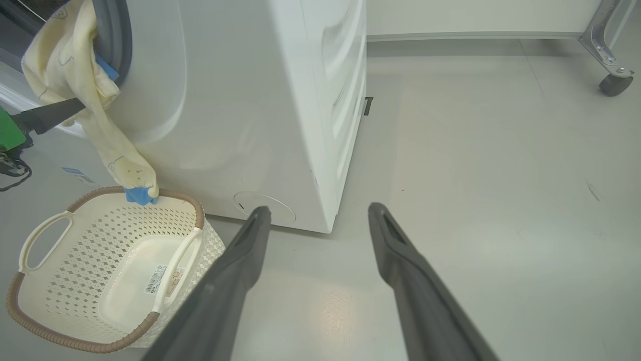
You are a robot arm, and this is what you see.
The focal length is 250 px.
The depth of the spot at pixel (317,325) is 35 centimeters.
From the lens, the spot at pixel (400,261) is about 8 centimeters away.
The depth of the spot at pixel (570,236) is 37 centimeters.
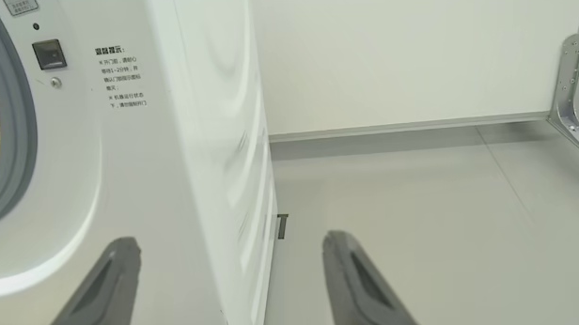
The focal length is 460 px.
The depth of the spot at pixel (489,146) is 101 centimeters.
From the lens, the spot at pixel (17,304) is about 46 centimeters away.
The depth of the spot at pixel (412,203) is 88 centimeters.
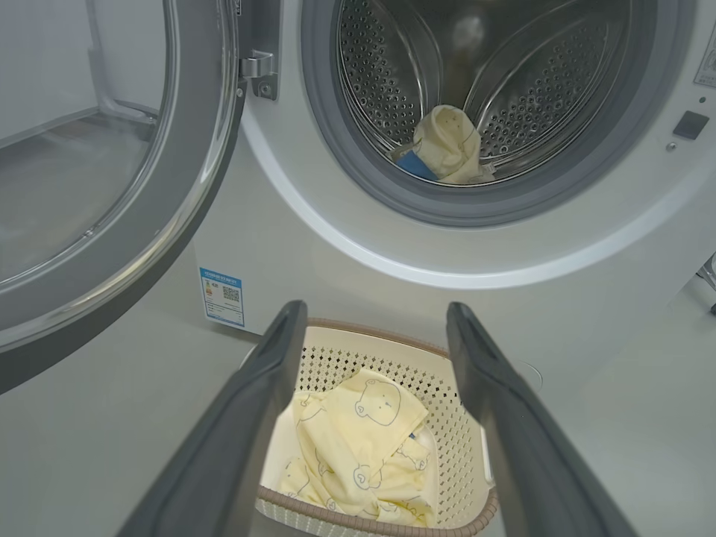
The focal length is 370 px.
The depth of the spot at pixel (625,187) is 35 centimeters.
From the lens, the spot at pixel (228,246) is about 49 centimeters away.
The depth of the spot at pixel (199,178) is 23 centimeters.
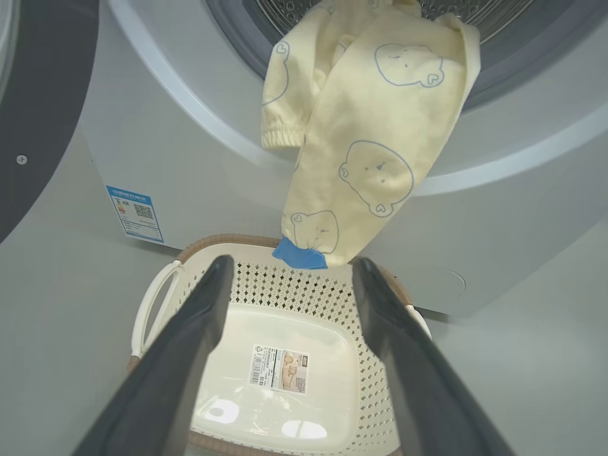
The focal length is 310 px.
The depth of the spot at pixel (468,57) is 25 centimeters.
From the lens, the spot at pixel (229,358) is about 44 centimeters away.
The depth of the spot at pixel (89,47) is 22 centimeters.
